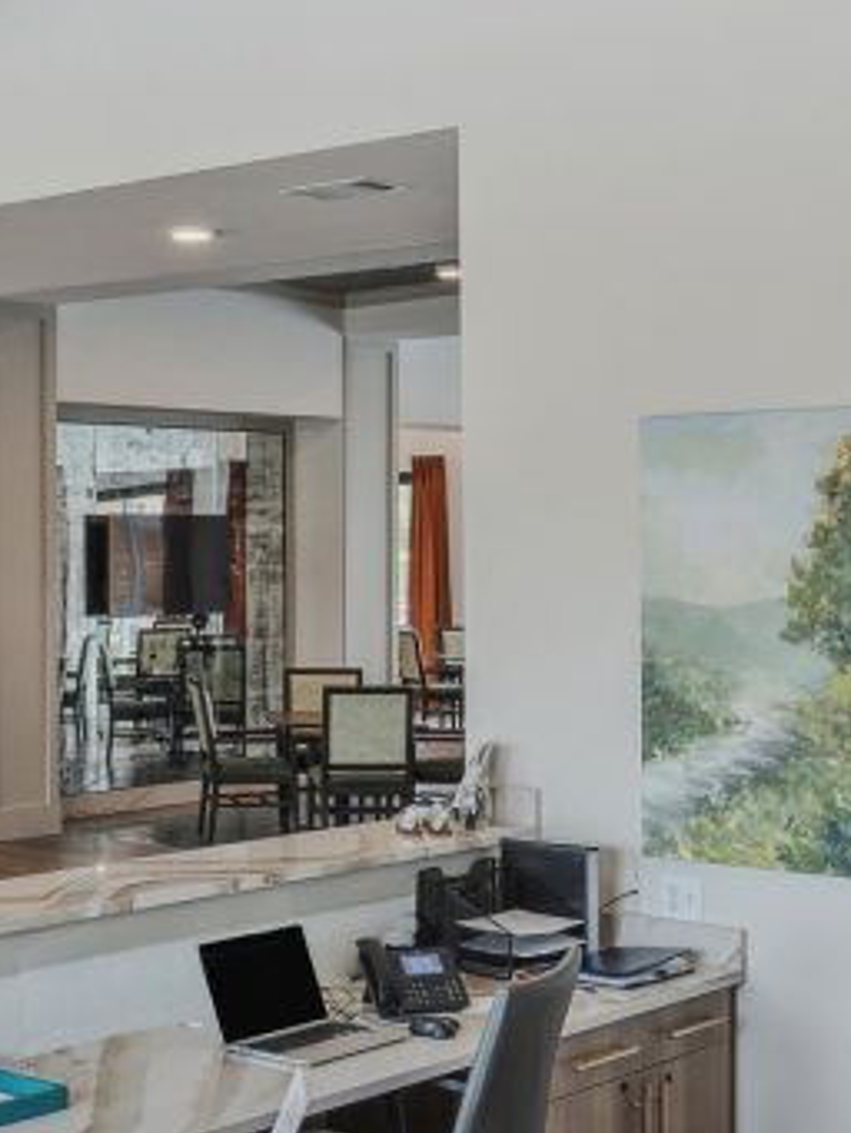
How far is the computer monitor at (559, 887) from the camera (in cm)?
507.8
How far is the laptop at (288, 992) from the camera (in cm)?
411.7
